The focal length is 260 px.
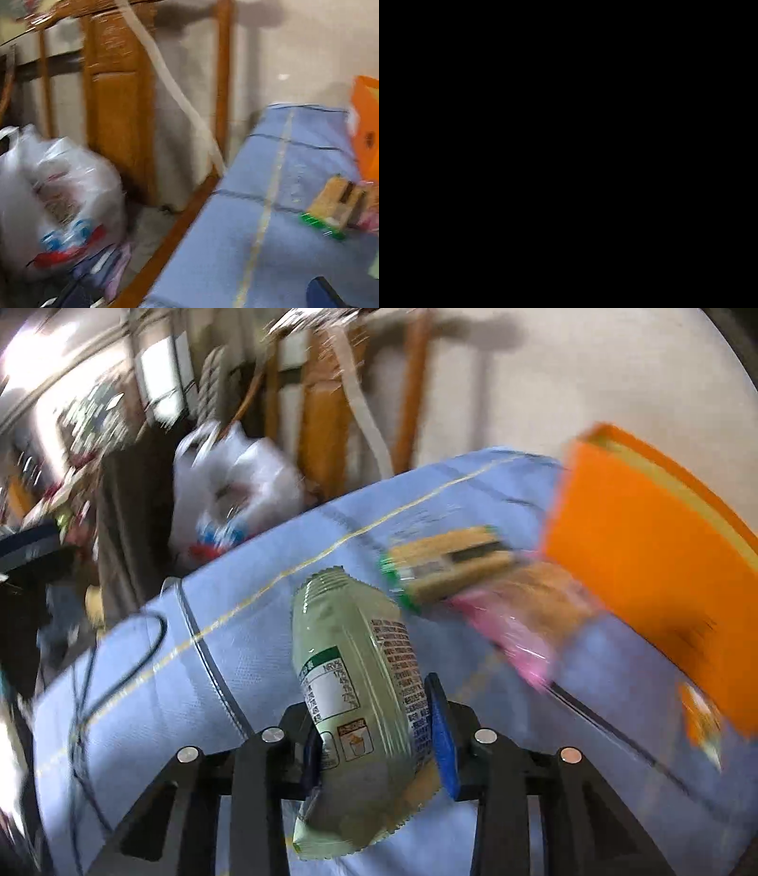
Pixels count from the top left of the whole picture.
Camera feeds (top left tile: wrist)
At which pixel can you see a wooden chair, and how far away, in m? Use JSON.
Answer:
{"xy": [115, 95], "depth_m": 0.591}

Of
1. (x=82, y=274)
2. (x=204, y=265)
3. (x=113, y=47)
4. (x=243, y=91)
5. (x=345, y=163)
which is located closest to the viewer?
(x=204, y=265)

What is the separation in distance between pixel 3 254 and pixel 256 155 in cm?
52.0

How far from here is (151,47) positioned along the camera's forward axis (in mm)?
516

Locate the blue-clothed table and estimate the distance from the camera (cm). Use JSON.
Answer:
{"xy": [245, 249], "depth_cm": 25.7}

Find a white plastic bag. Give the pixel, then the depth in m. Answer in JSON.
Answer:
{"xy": [52, 198], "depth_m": 0.506}

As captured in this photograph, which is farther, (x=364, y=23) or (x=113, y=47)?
(x=113, y=47)

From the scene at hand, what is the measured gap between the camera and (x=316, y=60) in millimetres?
502

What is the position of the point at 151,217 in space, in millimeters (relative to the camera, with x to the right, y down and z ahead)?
(-94, 153, 630)

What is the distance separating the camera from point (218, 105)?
47.8 centimetres

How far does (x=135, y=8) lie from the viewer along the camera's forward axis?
1.586 ft

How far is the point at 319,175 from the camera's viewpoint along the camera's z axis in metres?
0.349

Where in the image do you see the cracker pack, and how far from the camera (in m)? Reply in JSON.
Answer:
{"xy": [335, 203], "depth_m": 0.279}

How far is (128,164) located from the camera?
63.8cm

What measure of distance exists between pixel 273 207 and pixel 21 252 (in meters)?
0.449

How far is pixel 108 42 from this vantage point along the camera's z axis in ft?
1.807

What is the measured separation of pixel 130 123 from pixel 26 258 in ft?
1.199

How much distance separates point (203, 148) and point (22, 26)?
87.8 cm

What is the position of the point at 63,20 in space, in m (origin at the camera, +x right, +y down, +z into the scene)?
(-0.406, -0.461, 0.723)

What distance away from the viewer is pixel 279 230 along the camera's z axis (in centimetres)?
27.5

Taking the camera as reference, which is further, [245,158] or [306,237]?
[245,158]
